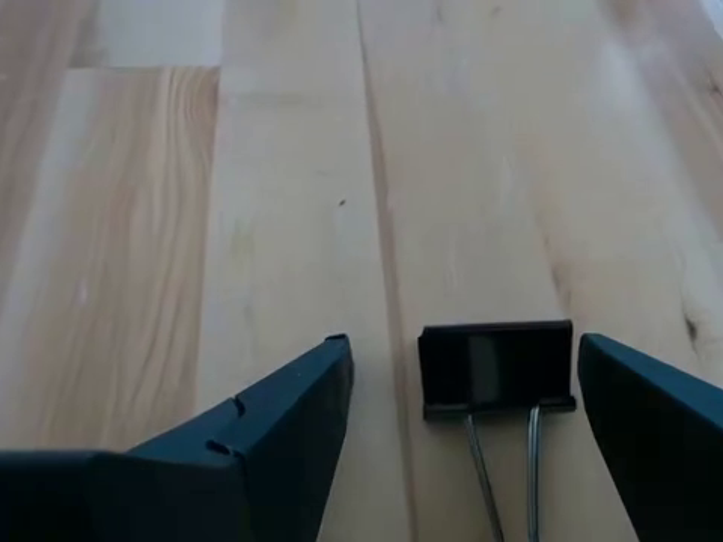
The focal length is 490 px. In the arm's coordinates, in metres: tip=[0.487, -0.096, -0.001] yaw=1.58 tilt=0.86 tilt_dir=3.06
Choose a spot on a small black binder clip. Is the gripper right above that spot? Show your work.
Small black binder clip: at (496, 366)
Going straight down, the gripper lands at: (467, 360)
Offset right in the image: about 0.004 m
Offset up in the image: about -0.004 m
Image right, in the arm's axes = (cos(yaw), sin(yaw)) = (cos(1.58), sin(1.58)) = (-0.009, 1.000)
Image up, in the arm's axes = (-sin(yaw), cos(yaw)) = (-1.000, -0.009)
Move = offset right * image right + offset up * image up = 0.004 * (-0.009, 1.000) + (-0.004) * (-1.000, -0.009) = (0.004, 0.004) m
Goal = tip + move = (0.487, -0.096) + (0.004, 0.004) = (0.491, -0.092) m
Length of the move = sqrt(0.004^2 + 0.004^2) = 0.006 m
Lined up (within 0.02 m)? 0.006 < 0.02, so yes
